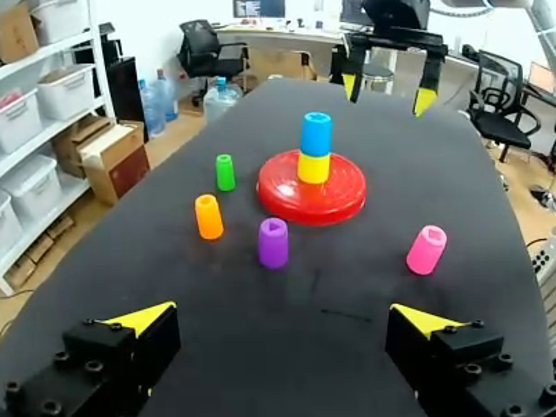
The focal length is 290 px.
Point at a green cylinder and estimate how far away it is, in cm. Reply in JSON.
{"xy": [224, 162], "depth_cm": 44.4}
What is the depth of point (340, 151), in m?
0.581
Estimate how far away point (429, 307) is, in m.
0.300
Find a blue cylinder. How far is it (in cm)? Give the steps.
Location: (317, 122)
Edges: (316, 112), (316, 156)
Apparent size = 156 − 112 = 44 px
True size ≈ 6.5 cm
Depth = focal length × true size ÷ apparent size = 290 × 6.5 ÷ 44 = 42.8 cm
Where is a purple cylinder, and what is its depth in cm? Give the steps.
Location: (274, 228)
Edges: (273, 218), (273, 268)
Apparent size = 268 − 218 = 50 px
True size ≈ 6.0 cm
Depth = focal length × true size ÷ apparent size = 290 × 6.0 ÷ 50 = 34.8 cm
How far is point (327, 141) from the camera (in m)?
0.415
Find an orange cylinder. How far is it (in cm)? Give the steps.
Location: (209, 218)
Edges: (202, 194), (213, 239)
Apparent size = √((213 − 202)² + (239 − 194)²) = 46 px
True size ≈ 6.1 cm
Depth = focal length × true size ÷ apparent size = 290 × 6.1 ÷ 46 = 38.5 cm
